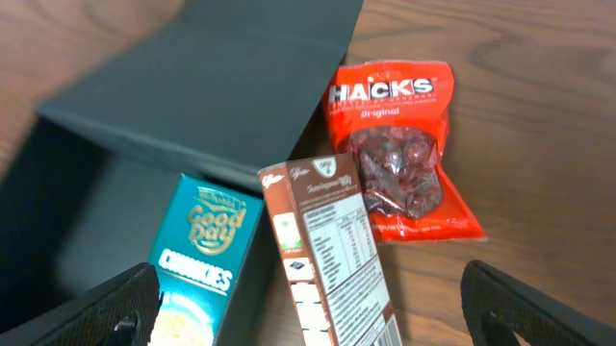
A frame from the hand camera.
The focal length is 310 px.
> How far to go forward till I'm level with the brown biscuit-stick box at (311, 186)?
8.8 cm
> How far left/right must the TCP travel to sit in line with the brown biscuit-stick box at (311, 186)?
right by 0.3 cm
